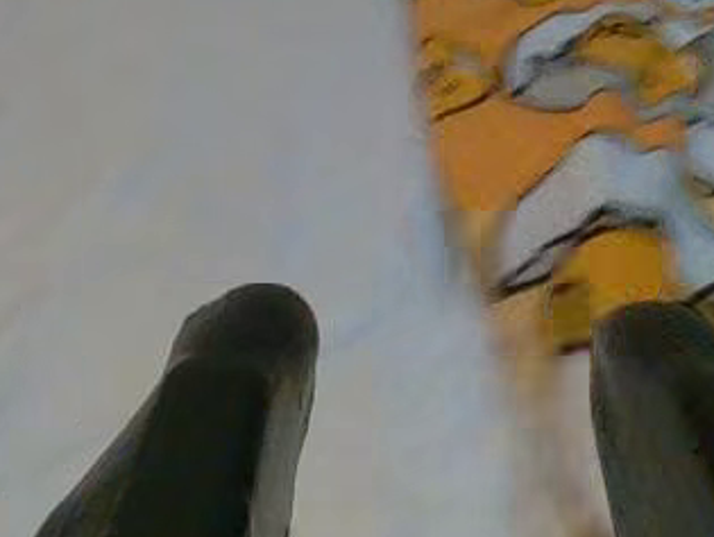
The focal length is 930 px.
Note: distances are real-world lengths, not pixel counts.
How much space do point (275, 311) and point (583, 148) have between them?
1.272 feet

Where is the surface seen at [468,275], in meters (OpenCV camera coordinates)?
(0.053, 0.004, 0.442)

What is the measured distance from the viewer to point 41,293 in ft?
1.427

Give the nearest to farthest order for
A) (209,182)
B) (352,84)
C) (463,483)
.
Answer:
1. (463,483)
2. (209,182)
3. (352,84)

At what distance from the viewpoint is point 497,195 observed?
470 millimetres

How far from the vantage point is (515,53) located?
616 mm

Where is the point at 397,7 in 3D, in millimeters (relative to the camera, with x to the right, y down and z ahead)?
(32, -202, 719)

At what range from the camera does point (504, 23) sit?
65.9 centimetres

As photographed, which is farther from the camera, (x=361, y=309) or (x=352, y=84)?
(x=352, y=84)

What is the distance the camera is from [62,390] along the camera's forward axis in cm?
38.2

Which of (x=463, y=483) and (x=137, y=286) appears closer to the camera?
(x=463, y=483)

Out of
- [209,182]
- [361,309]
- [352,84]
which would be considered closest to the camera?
[361,309]

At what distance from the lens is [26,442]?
360 millimetres

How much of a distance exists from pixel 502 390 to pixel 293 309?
28.7cm

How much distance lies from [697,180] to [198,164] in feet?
0.894

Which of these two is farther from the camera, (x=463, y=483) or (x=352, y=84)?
(x=352, y=84)

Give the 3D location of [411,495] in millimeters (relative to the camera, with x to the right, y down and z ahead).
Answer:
(20, 82, 337)

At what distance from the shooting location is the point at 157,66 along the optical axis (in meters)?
0.643

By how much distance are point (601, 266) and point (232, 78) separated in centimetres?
33.8

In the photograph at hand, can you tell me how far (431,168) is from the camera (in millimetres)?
522

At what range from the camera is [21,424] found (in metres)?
0.368

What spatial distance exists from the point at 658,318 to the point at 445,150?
0.430 m

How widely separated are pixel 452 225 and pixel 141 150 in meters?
0.195
